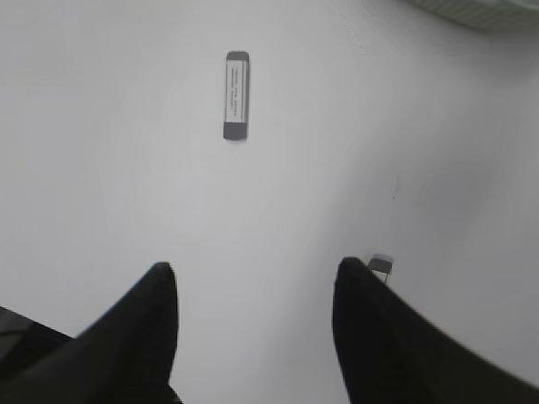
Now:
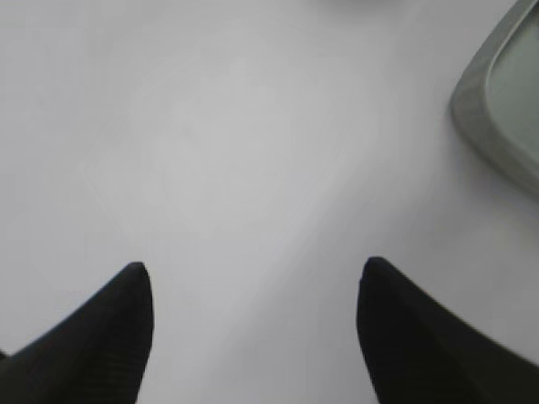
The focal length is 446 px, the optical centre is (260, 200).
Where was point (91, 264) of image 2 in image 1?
[67, 206]
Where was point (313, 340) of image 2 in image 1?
[289, 226]
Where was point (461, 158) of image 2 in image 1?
[383, 11]
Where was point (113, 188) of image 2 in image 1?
[68, 129]
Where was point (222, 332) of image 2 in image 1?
[203, 240]
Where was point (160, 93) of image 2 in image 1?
[89, 26]
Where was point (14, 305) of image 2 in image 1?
[7, 264]
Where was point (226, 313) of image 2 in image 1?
[202, 221]
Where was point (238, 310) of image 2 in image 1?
[212, 215]
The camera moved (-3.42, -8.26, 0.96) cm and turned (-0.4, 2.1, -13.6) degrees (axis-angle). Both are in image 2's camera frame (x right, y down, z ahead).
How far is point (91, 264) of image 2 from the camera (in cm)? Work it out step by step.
In image 1: (67, 206)
Lens distortion: small
Corrected for the turn = (67, 206) rotated by (0.4, -2.1, 13.6) degrees = (52, 155)
Shift in y = 155 - 264 = -109 px
Pixels from centre = 155 - 200 = -45 px
Depth = (focal length * move down - pixels from centre * move ahead) / shift = (446 * (-8.26) - (-45) * 0.96) / (-109) = (-3683.96 - (-43.2)) / (-109) = -3640.76 / (-109) = 33.4 cm
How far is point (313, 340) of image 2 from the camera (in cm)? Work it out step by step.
In image 1: (289, 226)
Lens distortion: small
Corrected for the turn = (289, 226) rotated by (0.4, -2.1, 13.6) degrees = (266, 227)
Shift in y = 227 - 340 = -113 px
Pixels from centre = 227 - 200 = 27 px
Depth = (focal length * move down - pixels from centre * move ahead) / shift = (446 * (-8.26) - 27 * 0.96) / (-113) = (-3683.96 - 25.92) / (-113) = -3709.88 / (-113) = 32.8 cm
